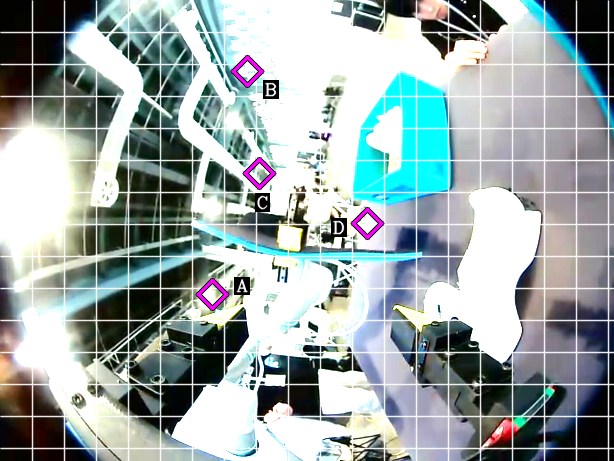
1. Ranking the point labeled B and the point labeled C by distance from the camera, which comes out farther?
The farther one is the point labeled C.
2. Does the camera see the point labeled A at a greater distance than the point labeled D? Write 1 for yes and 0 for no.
1
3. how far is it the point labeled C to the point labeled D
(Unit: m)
Looks like 7.47 metres.
